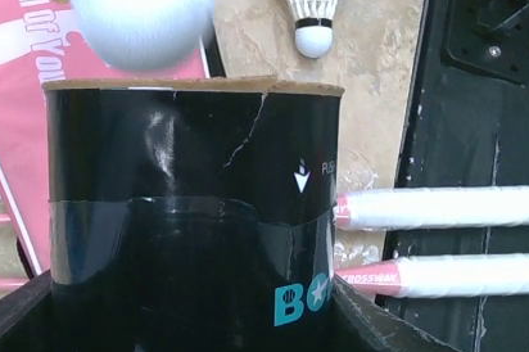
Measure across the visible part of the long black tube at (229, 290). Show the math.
Physical size ~ 6.0 cm
Endpoints: (53, 290), (330, 290)
Size in pixels = 330 - 53 = 277 px
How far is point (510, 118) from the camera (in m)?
0.369
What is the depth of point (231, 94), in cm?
8.6
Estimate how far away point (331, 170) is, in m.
0.106
